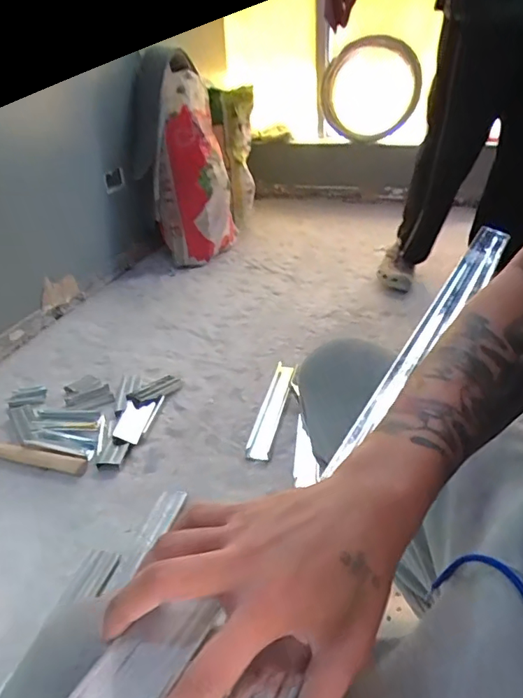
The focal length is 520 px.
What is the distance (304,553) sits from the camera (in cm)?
26.3

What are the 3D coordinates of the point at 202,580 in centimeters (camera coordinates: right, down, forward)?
(-2.9, 11.5, 25.8)

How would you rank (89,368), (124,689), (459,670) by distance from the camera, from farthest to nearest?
(89,368) > (459,670) > (124,689)

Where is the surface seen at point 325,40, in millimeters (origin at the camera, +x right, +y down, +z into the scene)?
(255, -1228, 2062)

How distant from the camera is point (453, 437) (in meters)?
0.315

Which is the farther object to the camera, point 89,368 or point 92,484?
point 89,368

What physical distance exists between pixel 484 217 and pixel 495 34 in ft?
1.403

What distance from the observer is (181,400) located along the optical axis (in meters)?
1.205

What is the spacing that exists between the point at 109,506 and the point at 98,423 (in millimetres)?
267

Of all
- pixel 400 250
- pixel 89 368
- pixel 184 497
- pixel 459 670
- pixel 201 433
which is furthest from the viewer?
pixel 400 250

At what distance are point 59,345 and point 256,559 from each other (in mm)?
1341

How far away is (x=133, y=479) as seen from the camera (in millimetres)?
999

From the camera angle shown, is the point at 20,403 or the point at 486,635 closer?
the point at 486,635

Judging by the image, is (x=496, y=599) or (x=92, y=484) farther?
(x=92, y=484)

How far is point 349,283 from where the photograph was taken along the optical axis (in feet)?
5.440

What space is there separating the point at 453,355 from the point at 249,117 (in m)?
1.751

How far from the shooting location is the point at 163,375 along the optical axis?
131.0cm

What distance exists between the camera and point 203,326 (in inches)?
58.45

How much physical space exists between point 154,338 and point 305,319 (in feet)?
1.412

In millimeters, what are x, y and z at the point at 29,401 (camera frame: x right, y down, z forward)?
(-549, 123, 1225)

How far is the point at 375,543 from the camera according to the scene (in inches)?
10.61

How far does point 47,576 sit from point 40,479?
223 millimetres

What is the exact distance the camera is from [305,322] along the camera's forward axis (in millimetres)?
1463
